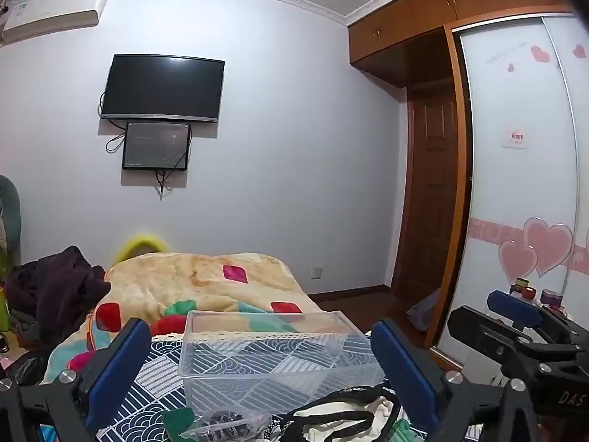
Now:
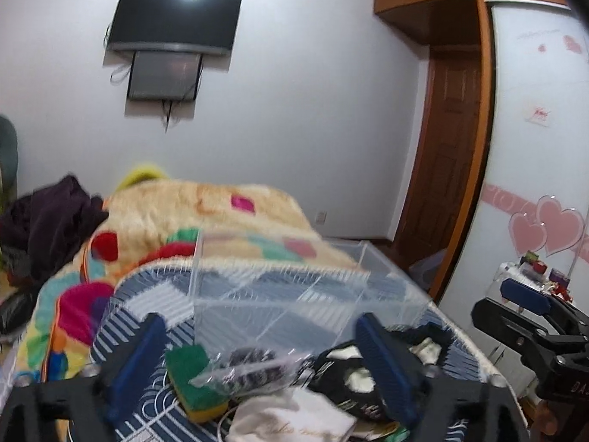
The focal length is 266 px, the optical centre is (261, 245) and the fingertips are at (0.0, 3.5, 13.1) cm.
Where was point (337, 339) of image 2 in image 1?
[309, 400]
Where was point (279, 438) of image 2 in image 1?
out of view
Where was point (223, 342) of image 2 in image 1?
[210, 405]
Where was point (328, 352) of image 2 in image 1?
[294, 411]
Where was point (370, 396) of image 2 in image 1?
out of view
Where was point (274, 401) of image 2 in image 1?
out of view
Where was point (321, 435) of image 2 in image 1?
out of view
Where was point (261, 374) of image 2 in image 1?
[233, 429]
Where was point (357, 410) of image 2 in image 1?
out of view
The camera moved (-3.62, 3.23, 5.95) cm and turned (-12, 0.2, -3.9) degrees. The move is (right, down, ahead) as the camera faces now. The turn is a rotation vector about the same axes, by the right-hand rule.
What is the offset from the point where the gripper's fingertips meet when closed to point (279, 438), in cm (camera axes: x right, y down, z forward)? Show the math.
In image 1: out of view, so can't triangulate
Depth by eye ~ 13.4 cm
Right of the camera ~ 1.1 cm
Down from the camera ~ 12.1 cm
From the fingertips = (right, down, depth) - fingertips = (1.1, 12.1, 13.4) - (0.0, 3.5, 13.1) = (1.1, 8.6, 0.3) cm
Is that point where the fingertips would close? no
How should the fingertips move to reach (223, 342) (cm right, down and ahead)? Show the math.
In image 1: (210, 405)
Lens distortion: too large to triangulate
Depth by eye ~ 22.9 cm
Right of the camera ~ -3.5 cm
Down from the camera ~ 8.8 cm
From the fingertips = (right, down, depth) - fingertips = (-3.5, 8.8, 22.9) - (0.0, 3.5, 13.1) = (-3.5, 5.3, 9.8) cm
Is that point where the fingertips would close? no
